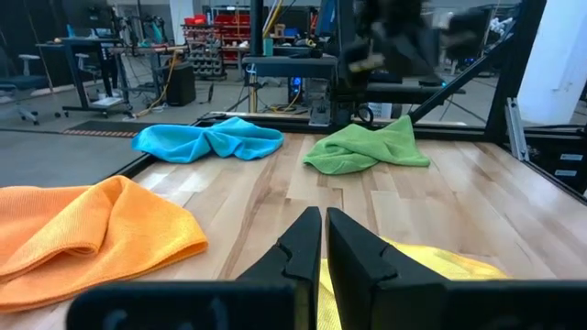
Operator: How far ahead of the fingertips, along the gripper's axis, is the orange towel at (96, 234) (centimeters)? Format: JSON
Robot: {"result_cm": 15.4}
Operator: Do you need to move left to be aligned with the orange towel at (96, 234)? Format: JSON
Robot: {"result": true}
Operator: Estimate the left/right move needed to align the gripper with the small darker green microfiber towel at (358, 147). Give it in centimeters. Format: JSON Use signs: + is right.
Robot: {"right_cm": 8.6}
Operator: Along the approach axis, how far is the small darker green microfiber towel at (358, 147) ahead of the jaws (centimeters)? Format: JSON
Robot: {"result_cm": 35.7}
